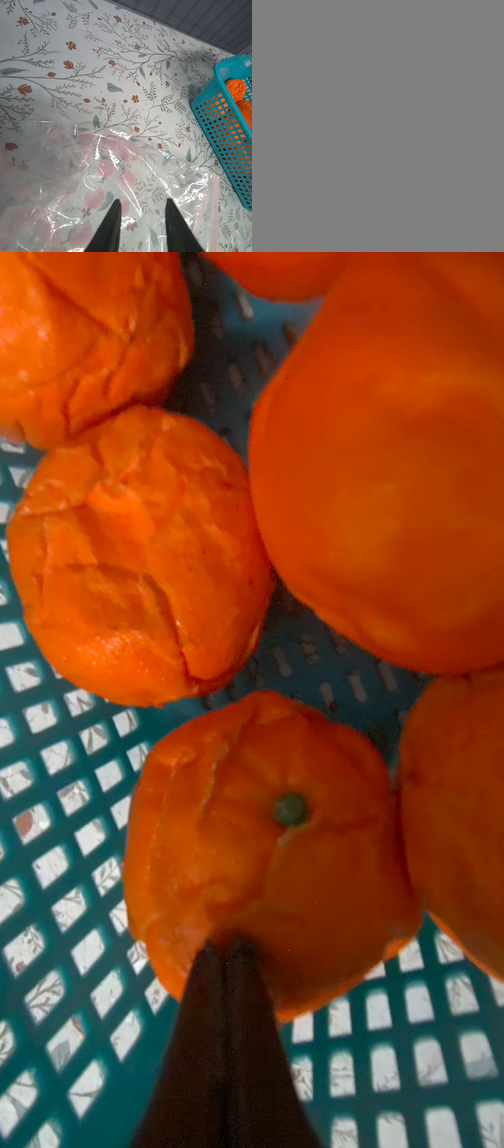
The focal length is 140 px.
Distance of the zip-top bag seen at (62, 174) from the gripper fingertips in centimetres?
Around 13.8 centimeters to the zip-top bag seen at (62, 174).
